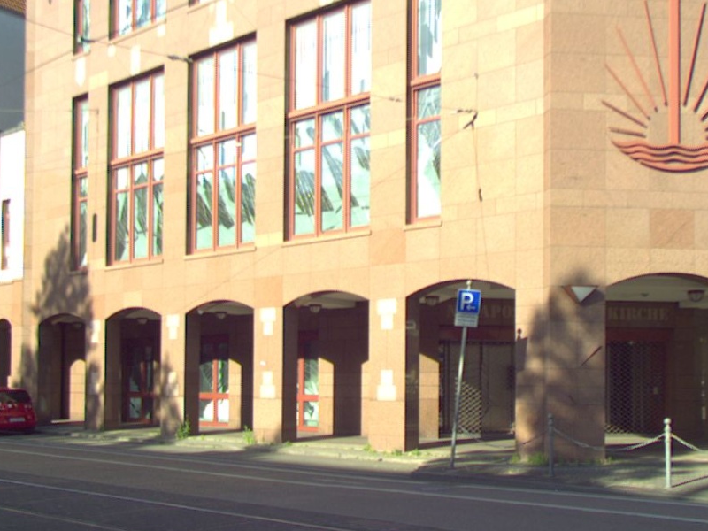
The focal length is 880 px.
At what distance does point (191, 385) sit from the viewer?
2403cm

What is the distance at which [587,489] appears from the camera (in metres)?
15.9

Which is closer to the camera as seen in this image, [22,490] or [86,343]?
[22,490]

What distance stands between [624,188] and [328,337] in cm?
986

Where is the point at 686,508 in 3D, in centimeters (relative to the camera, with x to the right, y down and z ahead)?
(514, 366, 1362)

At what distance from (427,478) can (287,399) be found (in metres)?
4.69

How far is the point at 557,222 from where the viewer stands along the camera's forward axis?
1730 cm

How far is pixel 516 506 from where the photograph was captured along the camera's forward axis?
14.5m

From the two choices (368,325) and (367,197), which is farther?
(368,325)

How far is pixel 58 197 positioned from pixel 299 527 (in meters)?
19.5

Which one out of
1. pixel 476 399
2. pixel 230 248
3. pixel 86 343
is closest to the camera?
pixel 230 248

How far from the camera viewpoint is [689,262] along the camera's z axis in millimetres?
17501

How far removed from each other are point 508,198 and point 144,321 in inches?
466

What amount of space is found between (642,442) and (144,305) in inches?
585

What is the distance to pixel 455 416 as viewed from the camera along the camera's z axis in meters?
25.0

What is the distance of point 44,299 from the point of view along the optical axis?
28.5 m

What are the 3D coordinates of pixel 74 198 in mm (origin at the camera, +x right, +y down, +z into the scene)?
(-8903, -2050, 28131)

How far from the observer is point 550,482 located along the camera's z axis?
1662 centimetres

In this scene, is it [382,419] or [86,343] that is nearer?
[382,419]

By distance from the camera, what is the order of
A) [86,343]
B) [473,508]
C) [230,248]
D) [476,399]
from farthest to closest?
1. [86,343]
2. [476,399]
3. [230,248]
4. [473,508]

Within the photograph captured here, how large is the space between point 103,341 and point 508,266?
44.9 feet

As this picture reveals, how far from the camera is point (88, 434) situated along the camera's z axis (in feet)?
86.1

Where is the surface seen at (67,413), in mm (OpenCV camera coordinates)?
(-10721, 5361, 32214)
